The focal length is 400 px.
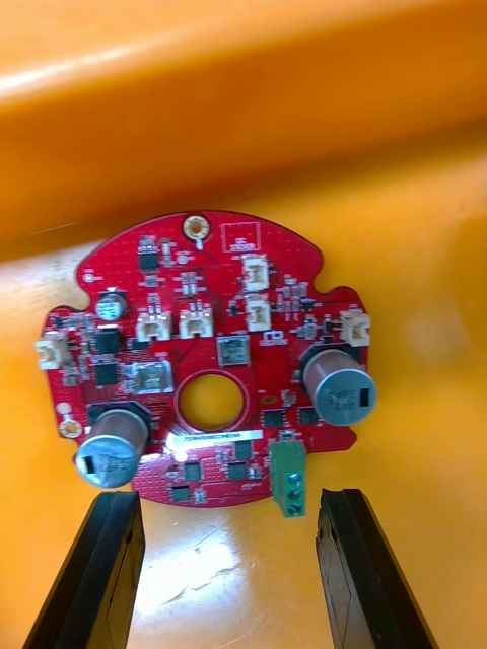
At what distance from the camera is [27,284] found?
0.12 m

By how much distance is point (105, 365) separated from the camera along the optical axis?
0.366 ft

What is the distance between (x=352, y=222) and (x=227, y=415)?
6.9 centimetres

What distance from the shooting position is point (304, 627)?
136 millimetres

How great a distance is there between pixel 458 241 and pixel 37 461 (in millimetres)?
147

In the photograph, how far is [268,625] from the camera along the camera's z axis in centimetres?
13.6

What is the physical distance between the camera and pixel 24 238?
11.4 cm

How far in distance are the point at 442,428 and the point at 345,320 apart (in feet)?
0.18

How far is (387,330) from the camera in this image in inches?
4.84

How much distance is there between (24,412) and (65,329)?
34 mm

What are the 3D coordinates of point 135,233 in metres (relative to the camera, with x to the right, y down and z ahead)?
(-0.025, -0.021, 0.103)

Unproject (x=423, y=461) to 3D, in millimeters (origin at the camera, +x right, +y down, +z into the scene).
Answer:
(62, 48, 129)

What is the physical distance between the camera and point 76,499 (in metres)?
0.13

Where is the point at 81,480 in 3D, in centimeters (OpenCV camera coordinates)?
(-4.8, 5.2, 12.5)

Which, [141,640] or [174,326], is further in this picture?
[141,640]

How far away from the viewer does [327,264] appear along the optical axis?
0.391 feet

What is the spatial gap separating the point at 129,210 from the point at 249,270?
41mm

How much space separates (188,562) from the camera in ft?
0.43

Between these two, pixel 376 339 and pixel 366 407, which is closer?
pixel 366 407

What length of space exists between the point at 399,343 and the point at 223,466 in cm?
6.7

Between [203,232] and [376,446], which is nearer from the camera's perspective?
[203,232]
